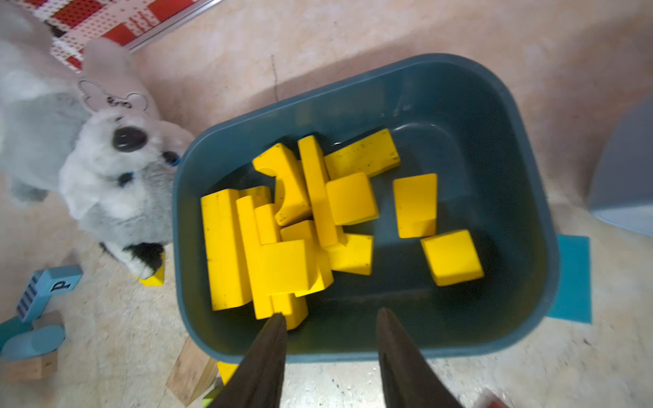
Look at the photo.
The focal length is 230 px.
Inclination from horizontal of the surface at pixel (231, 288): 1 deg
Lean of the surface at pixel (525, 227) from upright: 7 deg
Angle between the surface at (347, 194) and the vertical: 89 deg
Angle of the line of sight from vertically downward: 17 deg
